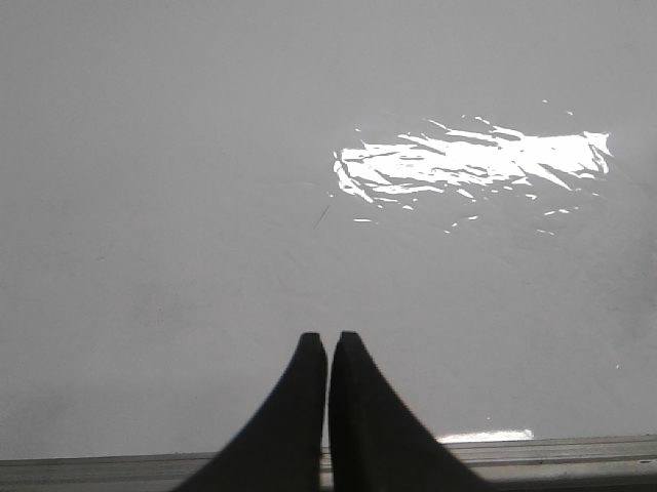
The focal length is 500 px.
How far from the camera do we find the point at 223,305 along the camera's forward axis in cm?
27.5

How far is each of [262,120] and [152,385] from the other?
0.17m

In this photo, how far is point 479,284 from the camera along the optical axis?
0.930ft

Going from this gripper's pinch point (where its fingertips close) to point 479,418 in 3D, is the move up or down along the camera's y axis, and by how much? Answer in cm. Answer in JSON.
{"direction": "down", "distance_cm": 6.5}

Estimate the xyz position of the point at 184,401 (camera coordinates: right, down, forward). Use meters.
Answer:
(-0.073, 0.088, 0.256)

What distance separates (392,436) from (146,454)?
0.21 meters

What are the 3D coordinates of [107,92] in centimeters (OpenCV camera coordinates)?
(-14.1, -8.5, 32.5)

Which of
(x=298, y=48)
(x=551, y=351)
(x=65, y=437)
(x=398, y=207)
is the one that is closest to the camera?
(x=65, y=437)

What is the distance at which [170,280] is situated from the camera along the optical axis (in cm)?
27.9

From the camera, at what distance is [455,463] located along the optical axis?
0.224 feet

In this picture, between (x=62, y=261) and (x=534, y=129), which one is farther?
(x=534, y=129)

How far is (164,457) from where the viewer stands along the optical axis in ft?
0.81

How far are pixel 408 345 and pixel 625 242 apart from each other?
0.465 ft

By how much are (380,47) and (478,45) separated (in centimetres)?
6.7

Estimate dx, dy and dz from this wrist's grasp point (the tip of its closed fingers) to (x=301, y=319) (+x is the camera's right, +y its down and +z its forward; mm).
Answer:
(-15, 18, 157)

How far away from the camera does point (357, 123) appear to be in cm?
32.2

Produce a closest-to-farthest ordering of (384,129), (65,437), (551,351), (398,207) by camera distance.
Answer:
(65,437), (551,351), (398,207), (384,129)

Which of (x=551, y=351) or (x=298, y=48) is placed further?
(x=298, y=48)

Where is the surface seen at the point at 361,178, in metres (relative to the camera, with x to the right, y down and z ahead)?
(0.020, -0.029, 0.307)

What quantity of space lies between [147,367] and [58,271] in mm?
75

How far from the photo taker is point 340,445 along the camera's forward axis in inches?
3.53

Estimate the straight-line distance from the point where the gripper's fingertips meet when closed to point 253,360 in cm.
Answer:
15.8

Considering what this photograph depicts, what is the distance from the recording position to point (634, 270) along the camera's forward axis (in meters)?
0.29

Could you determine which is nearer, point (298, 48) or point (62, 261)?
point (62, 261)

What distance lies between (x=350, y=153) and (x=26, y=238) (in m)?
0.19

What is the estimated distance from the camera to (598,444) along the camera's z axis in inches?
10.01

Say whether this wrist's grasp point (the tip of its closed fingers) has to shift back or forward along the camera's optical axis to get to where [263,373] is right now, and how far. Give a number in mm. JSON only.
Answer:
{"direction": "forward", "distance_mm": 146}
